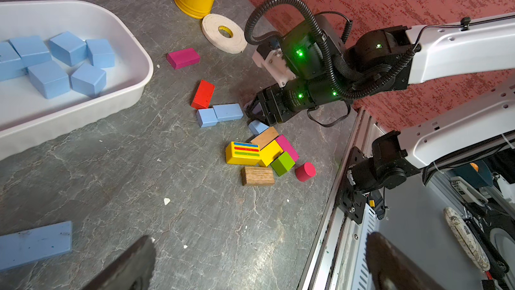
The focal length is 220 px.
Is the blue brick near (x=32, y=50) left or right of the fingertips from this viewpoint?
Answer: Left.
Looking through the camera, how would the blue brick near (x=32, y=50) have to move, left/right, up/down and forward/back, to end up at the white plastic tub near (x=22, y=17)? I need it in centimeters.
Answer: Left 0.9 cm, up 3.9 cm, back 0.4 cm.
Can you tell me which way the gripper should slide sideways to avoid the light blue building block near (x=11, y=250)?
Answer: Right.
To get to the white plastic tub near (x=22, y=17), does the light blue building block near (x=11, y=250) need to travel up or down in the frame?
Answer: Up.
